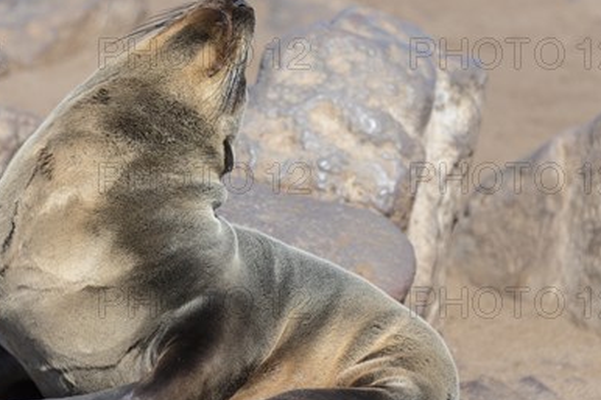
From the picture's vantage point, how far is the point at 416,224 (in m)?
15.3

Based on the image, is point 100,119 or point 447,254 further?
point 447,254

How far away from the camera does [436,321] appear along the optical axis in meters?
15.6

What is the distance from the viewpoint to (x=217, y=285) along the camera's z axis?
8.94 m

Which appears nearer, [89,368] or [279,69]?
[89,368]

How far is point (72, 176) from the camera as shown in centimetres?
891

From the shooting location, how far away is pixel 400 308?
10.0 meters

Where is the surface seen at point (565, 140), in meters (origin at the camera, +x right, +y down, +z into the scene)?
(1.39, -0.31, 16.46)

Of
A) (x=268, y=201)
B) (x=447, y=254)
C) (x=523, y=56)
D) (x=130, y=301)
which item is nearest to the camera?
(x=130, y=301)

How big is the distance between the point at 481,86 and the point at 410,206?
55.9 inches

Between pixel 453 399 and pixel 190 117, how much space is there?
4.42 ft

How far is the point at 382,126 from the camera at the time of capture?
14.9 metres

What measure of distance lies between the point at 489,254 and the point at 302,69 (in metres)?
2.25

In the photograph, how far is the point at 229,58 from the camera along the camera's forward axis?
29.9ft

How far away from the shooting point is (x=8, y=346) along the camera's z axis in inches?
364

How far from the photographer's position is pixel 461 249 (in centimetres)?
1730

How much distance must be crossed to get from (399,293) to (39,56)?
9.95 meters

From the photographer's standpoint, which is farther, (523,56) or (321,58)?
(523,56)

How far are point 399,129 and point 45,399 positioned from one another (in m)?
6.00

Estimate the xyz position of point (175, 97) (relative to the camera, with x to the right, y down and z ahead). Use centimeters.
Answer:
(-36, -30, 910)

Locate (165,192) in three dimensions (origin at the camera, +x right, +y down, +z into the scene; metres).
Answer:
(-0.39, -0.02, 9.05)

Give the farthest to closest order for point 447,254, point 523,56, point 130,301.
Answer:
1. point 523,56
2. point 447,254
3. point 130,301

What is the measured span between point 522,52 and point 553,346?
27.4 feet
